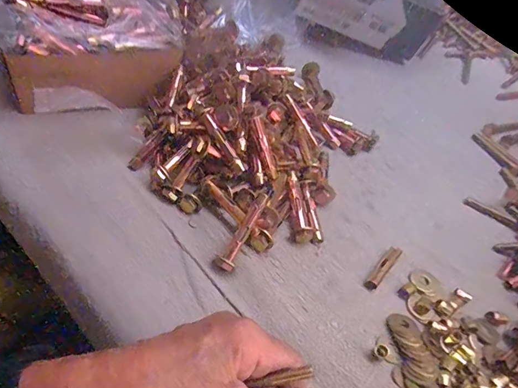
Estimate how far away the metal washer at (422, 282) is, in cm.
31.3
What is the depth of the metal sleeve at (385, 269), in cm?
31.4
